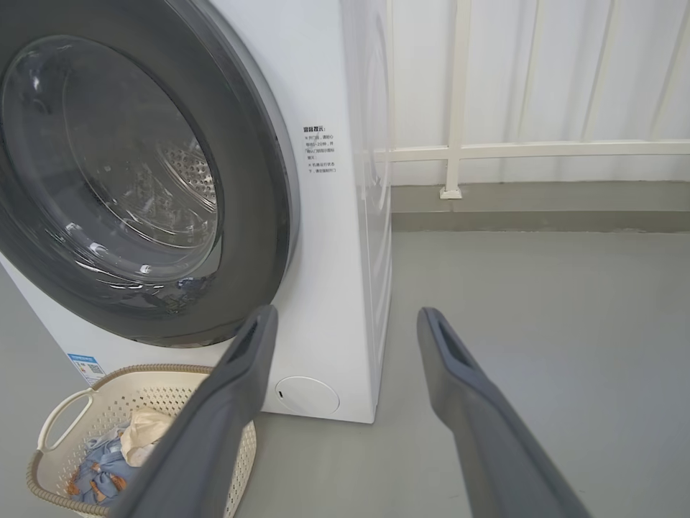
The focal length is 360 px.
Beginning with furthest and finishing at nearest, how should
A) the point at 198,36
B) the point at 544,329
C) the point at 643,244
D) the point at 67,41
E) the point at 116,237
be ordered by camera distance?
the point at 643,244 > the point at 544,329 > the point at 116,237 > the point at 67,41 > the point at 198,36

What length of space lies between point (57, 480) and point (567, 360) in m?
0.858

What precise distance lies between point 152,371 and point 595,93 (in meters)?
1.272

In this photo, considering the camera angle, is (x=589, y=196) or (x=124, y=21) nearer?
(x=124, y=21)

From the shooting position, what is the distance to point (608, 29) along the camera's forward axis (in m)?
0.913

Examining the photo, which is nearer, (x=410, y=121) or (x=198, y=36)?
(x=198, y=36)

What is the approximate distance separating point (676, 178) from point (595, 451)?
106.5cm

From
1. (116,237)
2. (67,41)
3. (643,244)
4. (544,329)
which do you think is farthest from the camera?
(643,244)

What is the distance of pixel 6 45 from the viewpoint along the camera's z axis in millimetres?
337

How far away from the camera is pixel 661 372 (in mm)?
645

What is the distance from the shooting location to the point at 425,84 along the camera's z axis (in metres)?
1.053

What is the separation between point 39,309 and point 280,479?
494 millimetres

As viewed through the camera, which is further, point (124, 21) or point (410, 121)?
point (410, 121)

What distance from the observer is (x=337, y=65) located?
1.006 ft

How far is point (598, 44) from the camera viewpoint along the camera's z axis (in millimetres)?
955

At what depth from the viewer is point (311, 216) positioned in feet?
1.285

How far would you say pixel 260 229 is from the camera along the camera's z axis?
1.213 feet

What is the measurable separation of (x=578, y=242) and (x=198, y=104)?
1087 millimetres

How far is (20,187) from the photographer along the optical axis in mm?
445

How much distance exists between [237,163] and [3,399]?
81.8 centimetres

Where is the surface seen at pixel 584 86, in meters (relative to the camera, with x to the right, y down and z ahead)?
(0.675, -0.486, 1.018)

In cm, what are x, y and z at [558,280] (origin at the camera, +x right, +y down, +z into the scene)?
(52.7, 5.2, 90.8)

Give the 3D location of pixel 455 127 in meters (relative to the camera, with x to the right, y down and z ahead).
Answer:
(0.323, -0.388, 1.072)
